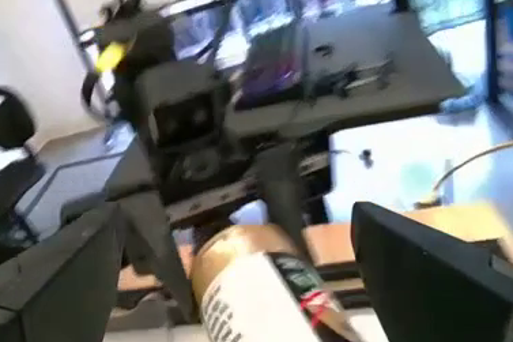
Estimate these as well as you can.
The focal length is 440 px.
Query: What is the separation between the fingertips and the jar located at (264, 299)? Use millimeters. Tell me briefly.
Result: The straight-line distance between the gripper tips and the jar located at (264, 299) is 79 millimetres.
